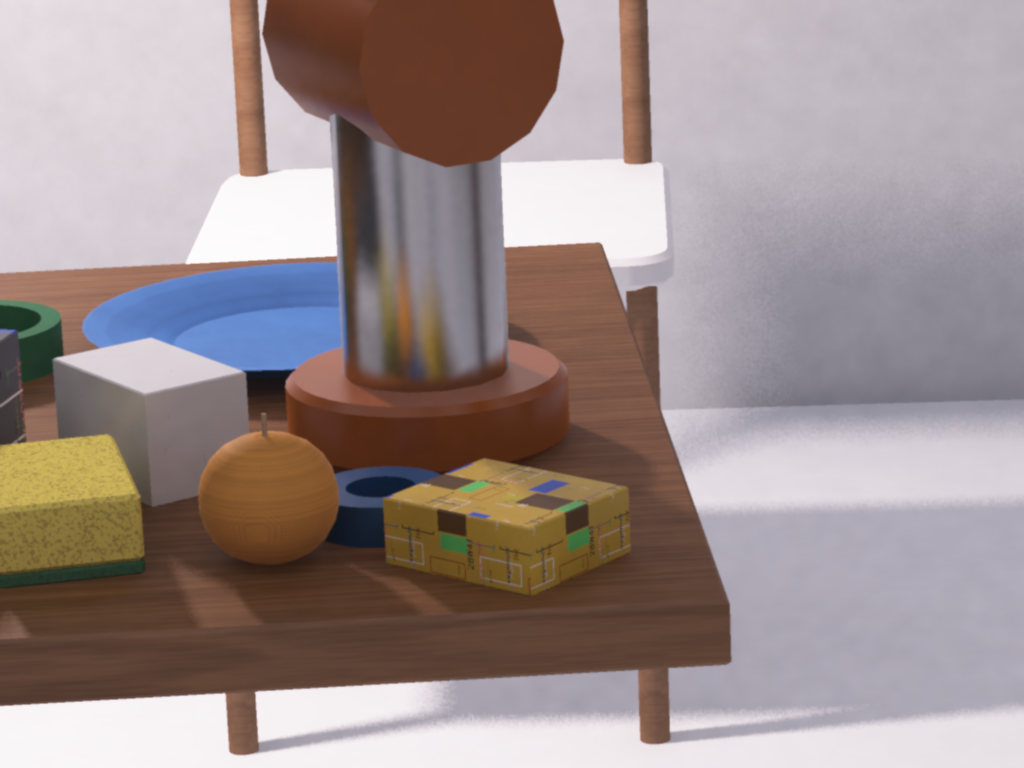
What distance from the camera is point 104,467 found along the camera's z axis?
1.653m

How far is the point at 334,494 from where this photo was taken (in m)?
1.617

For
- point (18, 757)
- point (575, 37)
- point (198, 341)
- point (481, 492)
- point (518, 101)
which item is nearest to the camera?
point (481, 492)

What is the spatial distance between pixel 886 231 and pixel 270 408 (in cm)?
255.8

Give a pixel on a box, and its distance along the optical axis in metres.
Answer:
[507,526], 1.570 metres

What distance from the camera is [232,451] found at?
1.611 meters

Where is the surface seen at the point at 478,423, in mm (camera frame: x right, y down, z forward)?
(-16, 19, 1737)

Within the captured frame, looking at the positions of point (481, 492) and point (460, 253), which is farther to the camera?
point (460, 253)

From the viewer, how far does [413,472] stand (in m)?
1.687

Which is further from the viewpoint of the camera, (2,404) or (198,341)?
(198,341)

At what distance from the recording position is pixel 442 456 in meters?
1.737

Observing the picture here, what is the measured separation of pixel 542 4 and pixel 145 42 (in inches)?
104.28

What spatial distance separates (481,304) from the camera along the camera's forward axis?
1759 millimetres

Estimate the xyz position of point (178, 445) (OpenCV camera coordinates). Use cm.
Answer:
(-15.6, 2.9, 171.5)

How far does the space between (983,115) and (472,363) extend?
263.3 cm

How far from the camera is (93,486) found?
5.333 feet

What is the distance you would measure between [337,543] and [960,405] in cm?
281.0

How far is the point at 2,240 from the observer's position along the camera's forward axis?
4.387 metres
